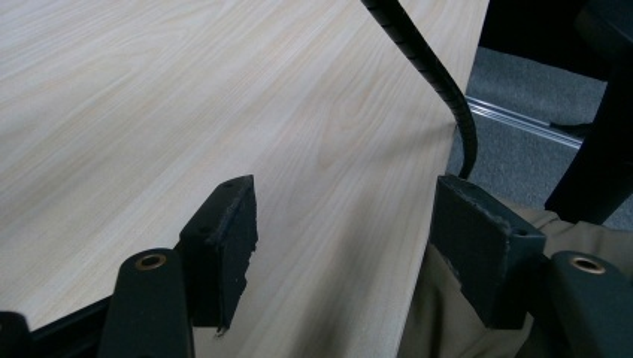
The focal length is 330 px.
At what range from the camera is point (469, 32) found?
31.1cm

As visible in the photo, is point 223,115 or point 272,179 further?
point 223,115

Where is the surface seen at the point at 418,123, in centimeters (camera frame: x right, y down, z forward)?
(7.1, -3.9, 22.5)

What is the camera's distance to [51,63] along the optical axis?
0.232 metres

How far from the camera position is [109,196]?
0.560 feet

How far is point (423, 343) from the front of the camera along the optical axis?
24.8cm

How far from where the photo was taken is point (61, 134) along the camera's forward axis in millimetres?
193

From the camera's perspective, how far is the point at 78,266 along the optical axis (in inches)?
5.80

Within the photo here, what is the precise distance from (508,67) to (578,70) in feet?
0.808

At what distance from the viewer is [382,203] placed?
0.595 feet

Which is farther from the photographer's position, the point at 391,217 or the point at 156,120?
the point at 156,120

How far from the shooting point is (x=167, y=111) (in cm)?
21.2

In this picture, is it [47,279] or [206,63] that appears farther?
[206,63]

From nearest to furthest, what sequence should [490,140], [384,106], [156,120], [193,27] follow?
[156,120], [384,106], [193,27], [490,140]

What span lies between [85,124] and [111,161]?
0.126ft

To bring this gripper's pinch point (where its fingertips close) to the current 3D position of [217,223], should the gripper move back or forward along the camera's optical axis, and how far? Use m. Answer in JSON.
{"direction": "back", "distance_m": 0.037}

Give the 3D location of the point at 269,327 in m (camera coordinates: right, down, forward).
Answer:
(-0.020, 0.064, 0.138)

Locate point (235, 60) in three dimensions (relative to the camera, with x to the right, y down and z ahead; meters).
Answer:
(-0.064, -0.093, 0.252)

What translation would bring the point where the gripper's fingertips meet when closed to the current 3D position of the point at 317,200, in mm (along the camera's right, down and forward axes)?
(-9, 4, 66)

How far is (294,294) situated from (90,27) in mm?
274

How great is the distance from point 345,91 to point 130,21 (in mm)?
196

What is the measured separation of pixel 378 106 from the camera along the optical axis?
9.15 inches

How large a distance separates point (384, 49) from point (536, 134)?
1.146m

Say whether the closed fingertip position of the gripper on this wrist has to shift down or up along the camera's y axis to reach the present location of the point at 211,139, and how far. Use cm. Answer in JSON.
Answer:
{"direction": "up", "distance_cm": 3.2}

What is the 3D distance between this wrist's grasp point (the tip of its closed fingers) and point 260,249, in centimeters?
6.5

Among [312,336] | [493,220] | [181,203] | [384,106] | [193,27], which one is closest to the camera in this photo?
[493,220]
